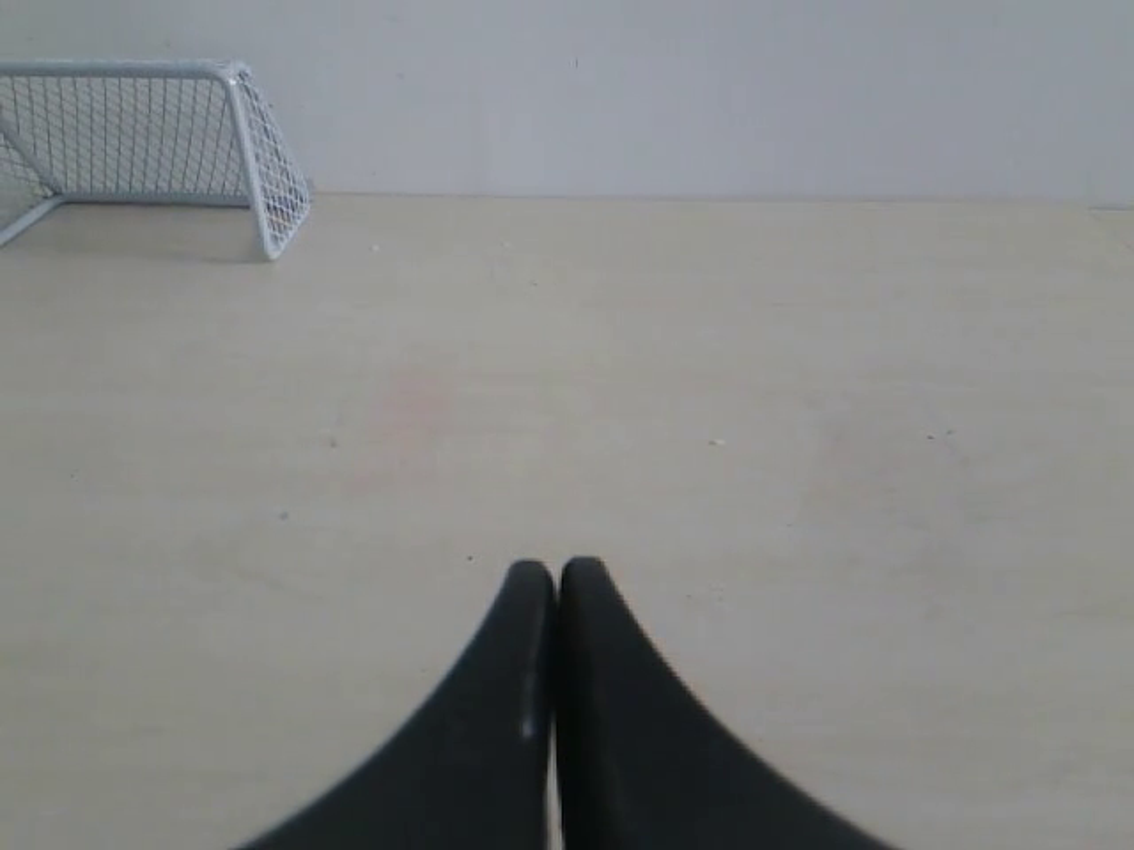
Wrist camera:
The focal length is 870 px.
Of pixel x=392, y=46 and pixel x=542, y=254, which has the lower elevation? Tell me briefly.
The one that's lower is pixel x=542, y=254.

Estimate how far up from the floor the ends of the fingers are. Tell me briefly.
The fingertips are 17.5cm off the floor.

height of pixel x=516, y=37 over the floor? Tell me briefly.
Measured up from the floor, pixel x=516, y=37 is at 11.9cm.

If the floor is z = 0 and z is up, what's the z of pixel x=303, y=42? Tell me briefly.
Pixel x=303, y=42 is 11.3cm above the floor.

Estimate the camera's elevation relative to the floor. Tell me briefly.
The lens's height over the floor is 27.0cm.

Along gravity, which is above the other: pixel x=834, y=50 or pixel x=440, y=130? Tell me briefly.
Of pixel x=834, y=50 and pixel x=440, y=130, pixel x=834, y=50 is higher.

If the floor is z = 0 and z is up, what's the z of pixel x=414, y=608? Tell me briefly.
Relative to the floor, the height of pixel x=414, y=608 is 0.0cm.

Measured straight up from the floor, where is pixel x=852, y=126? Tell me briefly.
Measured up from the floor, pixel x=852, y=126 is at 6.0cm.

